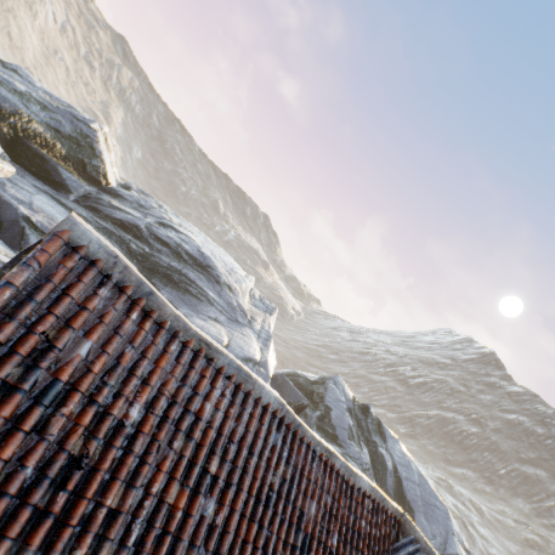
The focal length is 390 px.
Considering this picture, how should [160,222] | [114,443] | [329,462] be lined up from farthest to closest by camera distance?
[160,222], [329,462], [114,443]

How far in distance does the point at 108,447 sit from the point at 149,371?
2.64 ft

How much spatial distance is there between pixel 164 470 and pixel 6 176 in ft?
56.7

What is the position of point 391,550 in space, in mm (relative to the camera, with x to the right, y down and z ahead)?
(2122, 5061, 6760)

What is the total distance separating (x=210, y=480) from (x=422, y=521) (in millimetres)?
19877

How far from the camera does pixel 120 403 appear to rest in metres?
3.77

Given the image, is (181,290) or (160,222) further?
(160,222)

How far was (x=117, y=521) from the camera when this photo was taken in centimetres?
343

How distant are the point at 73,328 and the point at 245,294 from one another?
2075cm

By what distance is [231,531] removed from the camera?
4246 mm

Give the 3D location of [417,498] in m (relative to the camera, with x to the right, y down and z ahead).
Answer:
(7.69, 12.15, 20.05)

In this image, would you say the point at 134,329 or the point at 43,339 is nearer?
the point at 43,339

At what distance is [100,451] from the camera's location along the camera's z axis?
3.56 meters

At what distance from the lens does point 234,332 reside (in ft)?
67.0

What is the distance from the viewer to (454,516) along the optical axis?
39981 millimetres

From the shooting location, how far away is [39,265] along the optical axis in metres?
3.58

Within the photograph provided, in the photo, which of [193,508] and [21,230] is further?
[21,230]

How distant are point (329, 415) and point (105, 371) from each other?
65.9 feet

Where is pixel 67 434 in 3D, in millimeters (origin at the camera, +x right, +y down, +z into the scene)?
(-1732, 1322, 3382)

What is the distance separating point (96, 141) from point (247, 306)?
39.2 ft

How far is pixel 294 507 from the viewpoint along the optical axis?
16.9ft

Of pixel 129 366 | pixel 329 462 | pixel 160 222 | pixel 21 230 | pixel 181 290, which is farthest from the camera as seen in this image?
pixel 160 222

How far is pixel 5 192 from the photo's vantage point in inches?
612
